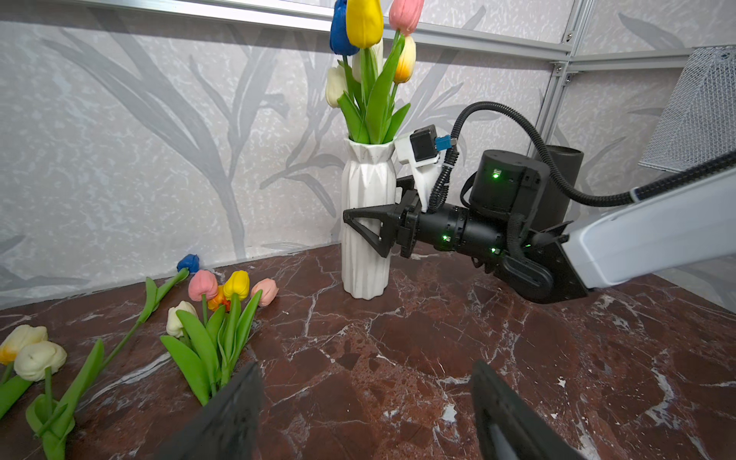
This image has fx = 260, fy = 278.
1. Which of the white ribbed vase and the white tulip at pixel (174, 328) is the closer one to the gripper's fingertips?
white ribbed vase
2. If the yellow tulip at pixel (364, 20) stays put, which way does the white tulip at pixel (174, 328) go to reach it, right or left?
right
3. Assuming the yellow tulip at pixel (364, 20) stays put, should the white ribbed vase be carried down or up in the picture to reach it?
up
